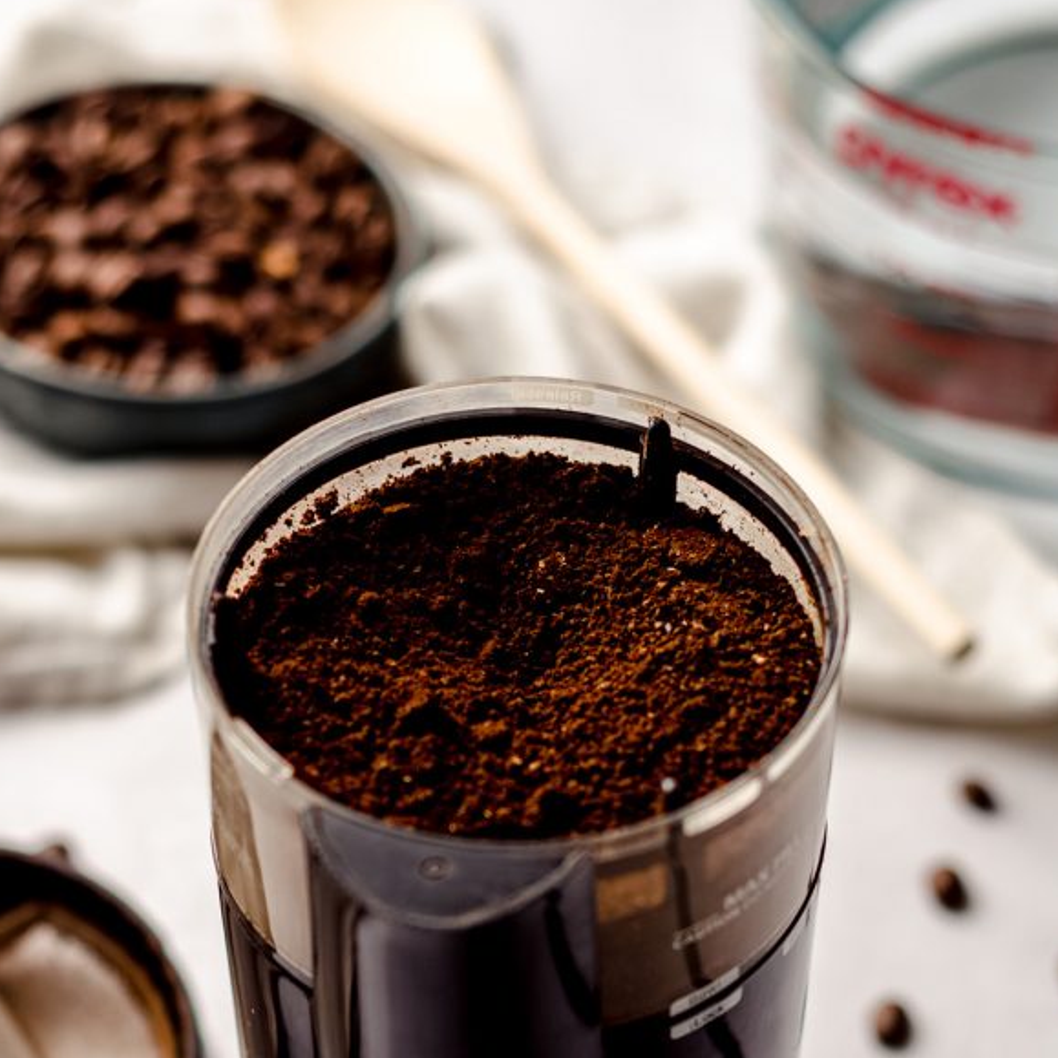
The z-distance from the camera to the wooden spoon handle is 30.8 inches.
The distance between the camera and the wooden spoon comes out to 33.1 inches.
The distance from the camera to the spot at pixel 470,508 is 22.3 inches.
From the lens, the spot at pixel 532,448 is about 22.7 inches away.
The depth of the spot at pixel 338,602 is 22.0 inches.
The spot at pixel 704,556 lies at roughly 22.2 inches from the camera.
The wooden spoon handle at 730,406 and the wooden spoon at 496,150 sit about 4.0 inches from each other.
